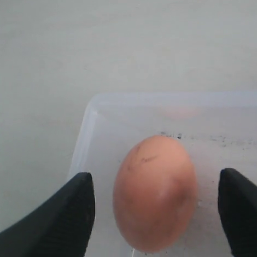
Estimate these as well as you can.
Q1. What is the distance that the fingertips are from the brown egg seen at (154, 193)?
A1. 0.2 cm

